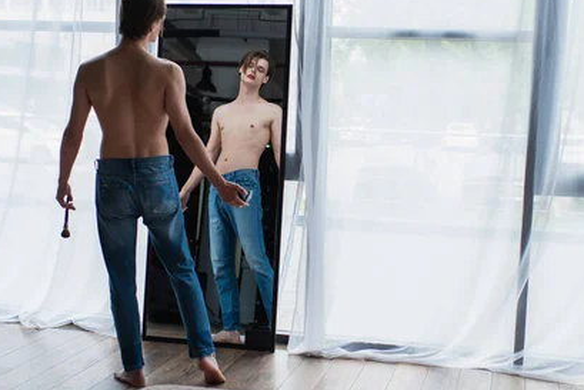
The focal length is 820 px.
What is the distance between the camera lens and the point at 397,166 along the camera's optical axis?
3.67m

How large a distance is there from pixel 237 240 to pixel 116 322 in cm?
73

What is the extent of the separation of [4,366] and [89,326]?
59 cm

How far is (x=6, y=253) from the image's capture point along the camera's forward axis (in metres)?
4.24

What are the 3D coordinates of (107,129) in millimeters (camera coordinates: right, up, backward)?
(-699, 250, -3173)

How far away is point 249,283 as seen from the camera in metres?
3.81

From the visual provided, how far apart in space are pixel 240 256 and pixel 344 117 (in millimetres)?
798

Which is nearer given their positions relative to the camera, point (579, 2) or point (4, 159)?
point (579, 2)

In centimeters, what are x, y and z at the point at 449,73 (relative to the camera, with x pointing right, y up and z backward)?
(69, 53, -357)

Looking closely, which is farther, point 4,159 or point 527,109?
point 4,159

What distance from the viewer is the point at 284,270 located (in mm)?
3812

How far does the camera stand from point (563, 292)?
11.5 feet

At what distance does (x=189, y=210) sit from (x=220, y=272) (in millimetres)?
328

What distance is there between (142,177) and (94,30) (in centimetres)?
117

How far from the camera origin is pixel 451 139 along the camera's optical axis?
358 centimetres

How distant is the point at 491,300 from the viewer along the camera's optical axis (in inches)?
141

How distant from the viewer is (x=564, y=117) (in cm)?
342

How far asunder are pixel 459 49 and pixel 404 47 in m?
0.24

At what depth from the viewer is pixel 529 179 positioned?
3.52 metres

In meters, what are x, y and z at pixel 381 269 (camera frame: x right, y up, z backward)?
(0.41, -0.34, -3.72)
